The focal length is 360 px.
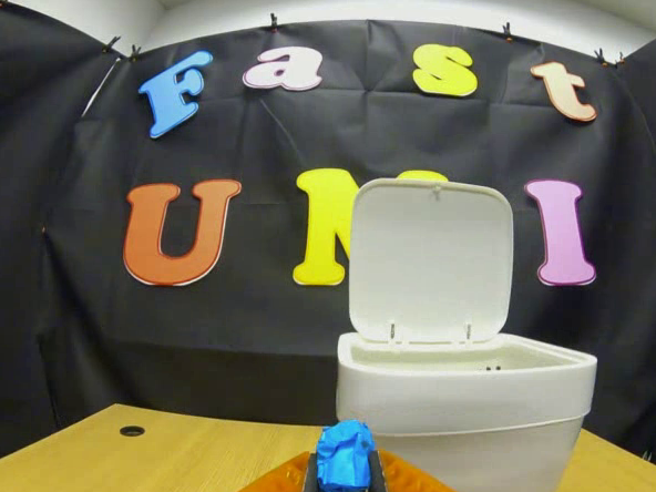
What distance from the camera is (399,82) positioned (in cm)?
89.3

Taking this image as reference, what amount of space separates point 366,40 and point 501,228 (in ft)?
2.991

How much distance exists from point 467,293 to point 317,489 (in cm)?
32.0

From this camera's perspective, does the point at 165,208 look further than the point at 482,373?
Yes

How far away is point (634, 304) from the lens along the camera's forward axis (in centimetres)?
60.0

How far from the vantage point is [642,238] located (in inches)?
24.60

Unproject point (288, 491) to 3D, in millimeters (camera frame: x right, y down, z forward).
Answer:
(-15, 94, 93)

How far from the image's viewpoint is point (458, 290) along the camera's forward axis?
373 millimetres

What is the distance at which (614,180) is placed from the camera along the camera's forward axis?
2.311 ft

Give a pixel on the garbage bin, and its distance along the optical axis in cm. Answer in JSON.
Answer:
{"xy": [463, 422], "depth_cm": 17.3}

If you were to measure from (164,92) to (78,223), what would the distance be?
20.55 inches

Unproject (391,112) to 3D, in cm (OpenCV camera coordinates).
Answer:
(16.1, -41.1, 87.5)

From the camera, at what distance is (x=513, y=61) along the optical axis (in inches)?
34.98

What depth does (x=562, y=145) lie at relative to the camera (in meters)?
0.799

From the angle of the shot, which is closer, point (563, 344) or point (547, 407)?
point (547, 407)

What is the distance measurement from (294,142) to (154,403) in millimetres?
802

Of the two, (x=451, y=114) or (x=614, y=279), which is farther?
(x=451, y=114)

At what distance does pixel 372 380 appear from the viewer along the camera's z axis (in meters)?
0.183
